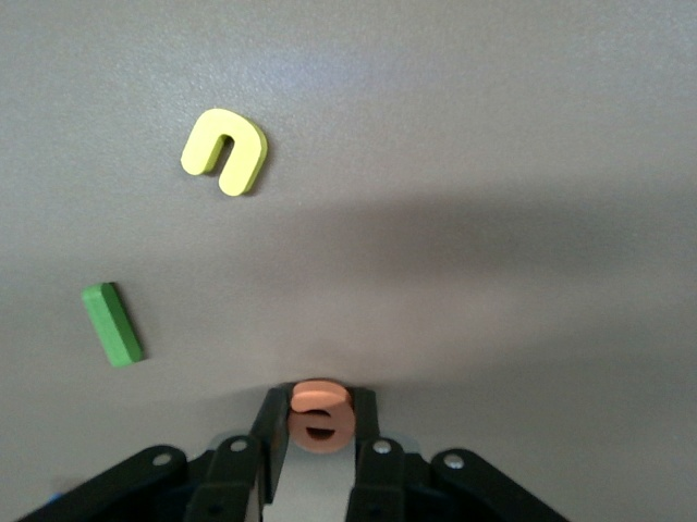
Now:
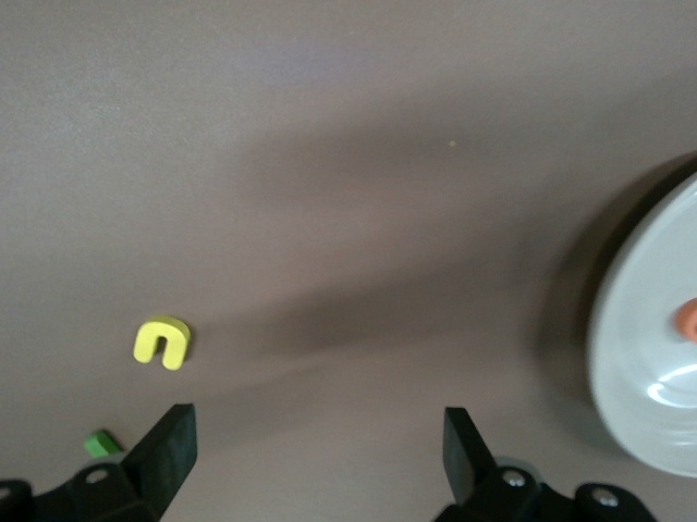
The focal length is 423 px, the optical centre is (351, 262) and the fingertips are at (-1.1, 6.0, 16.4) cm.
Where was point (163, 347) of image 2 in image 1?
[225, 155]
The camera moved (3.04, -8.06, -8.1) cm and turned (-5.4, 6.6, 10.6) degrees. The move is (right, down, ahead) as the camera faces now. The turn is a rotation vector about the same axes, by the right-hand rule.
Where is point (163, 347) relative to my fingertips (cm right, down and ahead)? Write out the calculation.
Match in image 1: (225, 155)
Lens distortion: small
With the camera's turn undone = (225, 155) rotated by (5.4, -6.6, -10.6) degrees = (143, 138)
Shift in y = 138 - 347 = -209 px
Pixels from centre = 138 - 262 = -124 px
Depth = (focal length * move down - pixels from centre * move ahead) / shift = (423 * (-8.06) - (-124) * (-8.1)) / (-209) = (-3409.38 - 1004.4) / (-209) = -4413.78 / (-209) = 21.1 cm
Right of the camera = (x - centre x) * depth / focal length = (163 - 351) * 21.1 / 423 = -9.4 cm
Down from the camera = (y - centre y) * depth / focal length = (347 - 262) * 21.1 / 423 = 4.2 cm
From the fingertips = (right, down, depth) - fingertips = (-9.4, 4.2, 21.1) - (-1.1, 6.0, 16.4) = (-8.3, -1.8, 4.7) cm
If I closed now, would that point be between the fingertips? no
